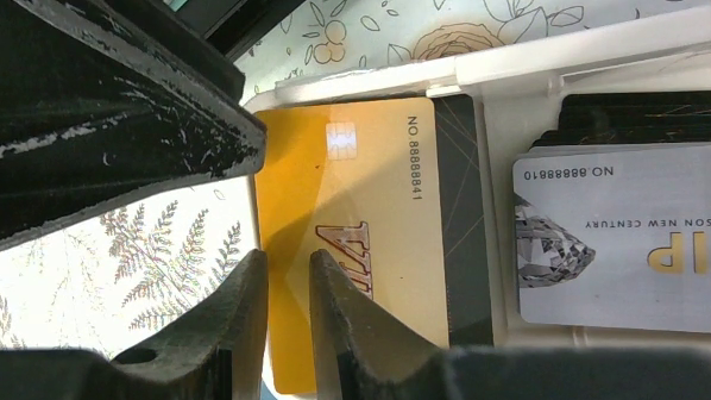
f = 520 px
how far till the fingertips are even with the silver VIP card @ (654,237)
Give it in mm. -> I'd say 6 mm.
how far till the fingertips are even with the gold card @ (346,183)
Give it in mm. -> I'd say 18 mm.
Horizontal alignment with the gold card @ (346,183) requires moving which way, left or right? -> Pretty sure it's right.
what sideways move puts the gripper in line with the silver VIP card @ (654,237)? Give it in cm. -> Should be 10.9 cm right.
